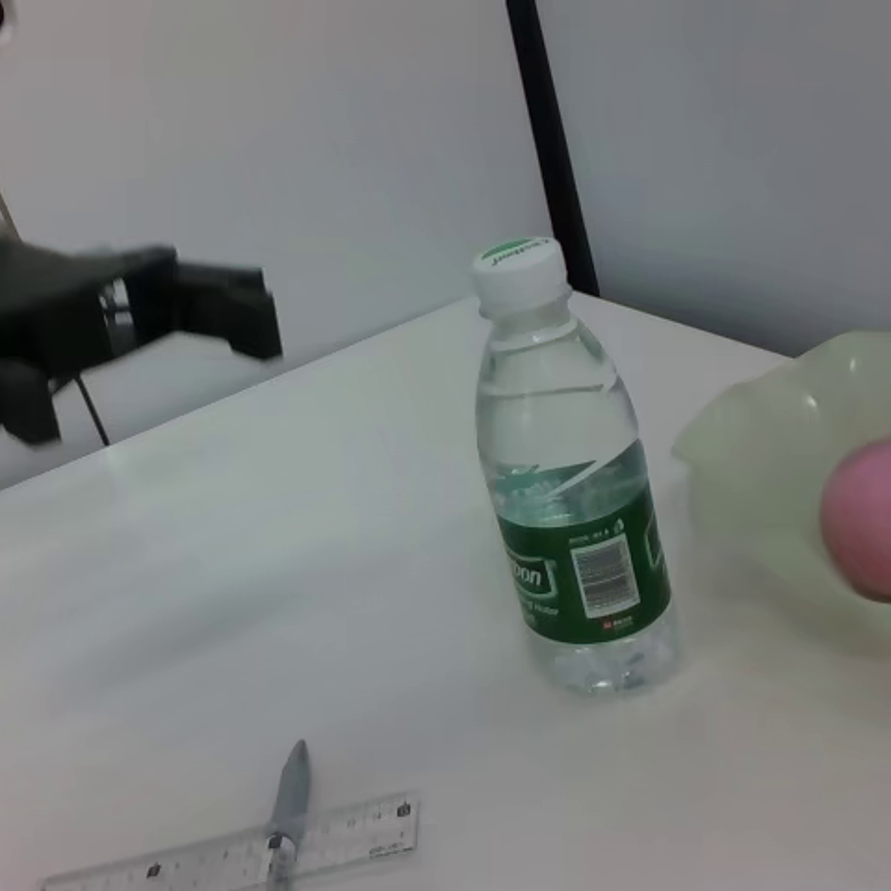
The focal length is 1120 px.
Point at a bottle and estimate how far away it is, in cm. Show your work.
Location: (570, 503)
Edge pixels: (513, 242), (615, 689)
Size in the image = √((615 - 513)² + (689 - 242)²) = 458 px
Physical size ≈ 17.6 cm
Depth = focal length × physical size / size in the image = 1120 × 17.6 / 458 = 43.0 cm
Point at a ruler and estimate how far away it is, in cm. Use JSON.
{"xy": [236, 852], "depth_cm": 41.6}
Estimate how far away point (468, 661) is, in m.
0.483
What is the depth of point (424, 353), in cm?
82.9
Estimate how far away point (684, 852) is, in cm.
36.4
